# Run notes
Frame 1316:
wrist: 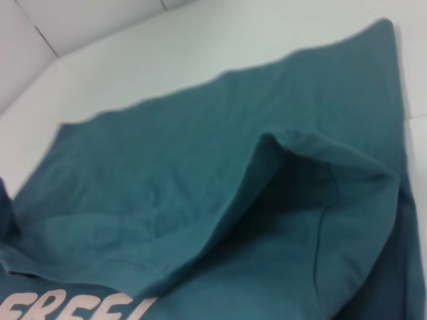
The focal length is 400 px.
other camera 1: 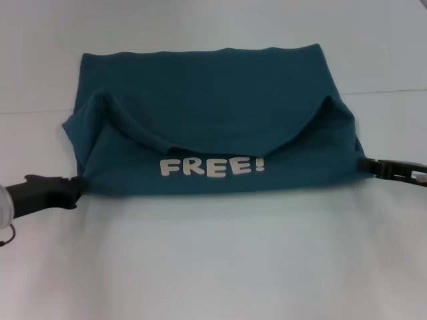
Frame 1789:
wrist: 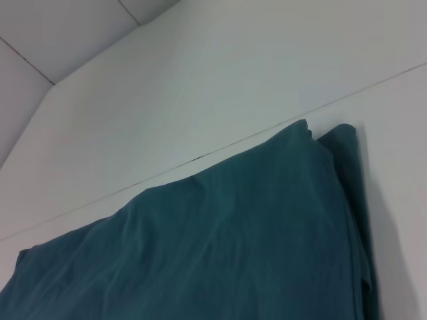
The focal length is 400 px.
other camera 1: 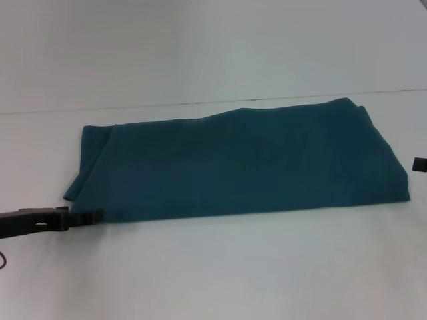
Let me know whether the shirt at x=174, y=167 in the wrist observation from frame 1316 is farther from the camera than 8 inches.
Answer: Yes.
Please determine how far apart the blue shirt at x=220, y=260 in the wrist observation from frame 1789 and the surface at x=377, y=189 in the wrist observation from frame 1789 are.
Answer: 5.9 inches.
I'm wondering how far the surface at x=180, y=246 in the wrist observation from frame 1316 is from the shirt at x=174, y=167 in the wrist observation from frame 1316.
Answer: 4.9 inches.
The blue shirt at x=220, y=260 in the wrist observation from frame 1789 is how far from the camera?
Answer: 14.5 inches.
